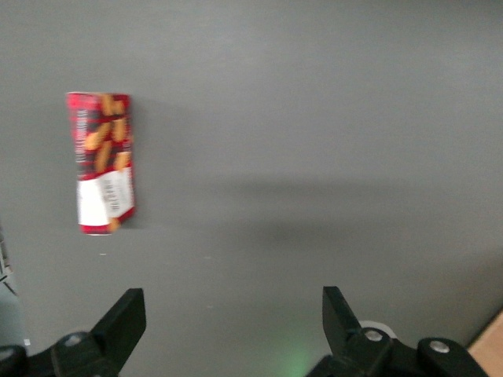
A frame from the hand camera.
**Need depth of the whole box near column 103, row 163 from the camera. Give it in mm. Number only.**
465

